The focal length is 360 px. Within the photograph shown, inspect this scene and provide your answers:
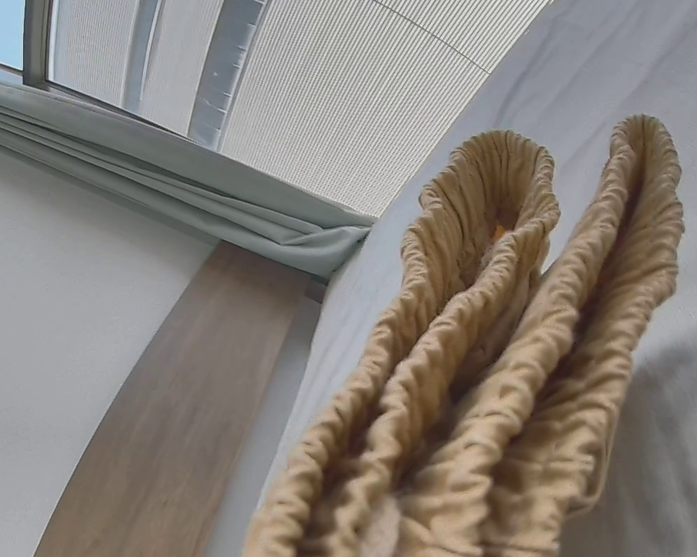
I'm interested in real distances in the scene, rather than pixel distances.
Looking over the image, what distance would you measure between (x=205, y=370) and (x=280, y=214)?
60.4 cm

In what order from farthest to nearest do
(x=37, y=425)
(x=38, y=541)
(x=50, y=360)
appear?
(x=50, y=360)
(x=37, y=425)
(x=38, y=541)

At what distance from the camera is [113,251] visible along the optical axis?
4.014 ft

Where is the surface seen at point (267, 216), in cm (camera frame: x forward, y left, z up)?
(129.9, 28.8, 22.8)

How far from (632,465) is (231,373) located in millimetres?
1080

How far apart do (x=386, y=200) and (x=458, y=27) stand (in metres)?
0.608

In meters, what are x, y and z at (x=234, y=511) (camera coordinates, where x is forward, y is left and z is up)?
(0.810, 0.308, -0.609)

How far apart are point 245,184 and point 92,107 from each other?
2.282ft

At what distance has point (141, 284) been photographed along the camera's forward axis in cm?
118.8

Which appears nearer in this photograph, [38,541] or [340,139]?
[38,541]

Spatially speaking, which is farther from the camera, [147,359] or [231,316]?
[231,316]

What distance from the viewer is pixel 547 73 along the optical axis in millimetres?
548

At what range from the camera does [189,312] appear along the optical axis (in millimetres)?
1163

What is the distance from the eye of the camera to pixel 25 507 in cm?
59.5

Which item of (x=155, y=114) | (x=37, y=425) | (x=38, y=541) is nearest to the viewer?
(x=38, y=541)

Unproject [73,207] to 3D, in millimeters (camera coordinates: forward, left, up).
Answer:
(1263, 1106, 328)

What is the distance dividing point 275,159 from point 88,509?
4.047ft

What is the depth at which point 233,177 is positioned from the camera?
1.242 metres

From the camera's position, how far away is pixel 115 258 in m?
1.209

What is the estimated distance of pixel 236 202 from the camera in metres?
1.279

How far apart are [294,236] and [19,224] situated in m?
1.087

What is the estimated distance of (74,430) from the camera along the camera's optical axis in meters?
0.787
